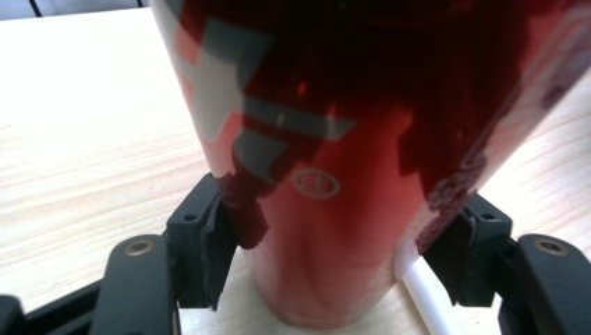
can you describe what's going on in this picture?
a big red cylindrical container with pale lettering sits between the black jaws of a gripper, filling much of the view. below it is a light wood-grain surface, and a thin white stick-like object is partly visible near the container's lower right side.

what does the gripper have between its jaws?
a red cylindrical container

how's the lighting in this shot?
it's bright, with the pale surface at the upper left looking washed out.

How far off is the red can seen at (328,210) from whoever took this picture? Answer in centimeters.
It's about 5.2 cm away.

